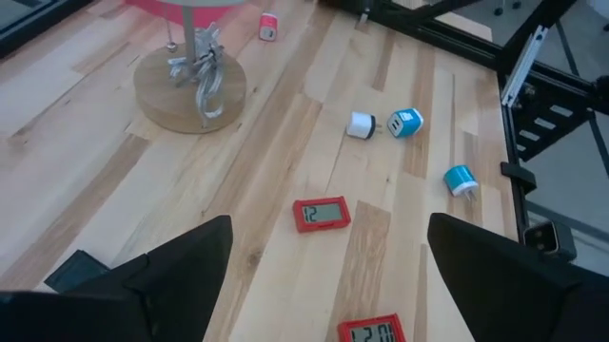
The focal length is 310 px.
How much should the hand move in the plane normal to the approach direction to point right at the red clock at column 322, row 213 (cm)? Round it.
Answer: right: 1cm; down: 11cm
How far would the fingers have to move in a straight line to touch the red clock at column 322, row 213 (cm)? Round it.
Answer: 26cm
